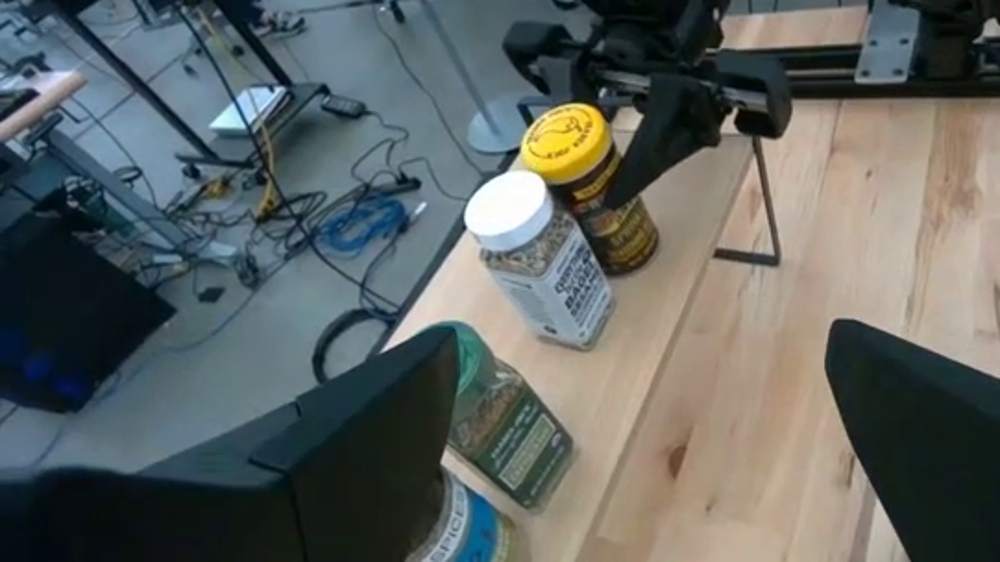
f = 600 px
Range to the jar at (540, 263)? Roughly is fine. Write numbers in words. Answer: thirty-one centimetres
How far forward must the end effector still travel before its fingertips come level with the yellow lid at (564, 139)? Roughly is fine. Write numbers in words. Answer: twenty-two centimetres
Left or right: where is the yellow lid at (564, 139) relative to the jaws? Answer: left
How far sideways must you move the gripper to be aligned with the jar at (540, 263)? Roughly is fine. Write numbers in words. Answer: four centimetres left
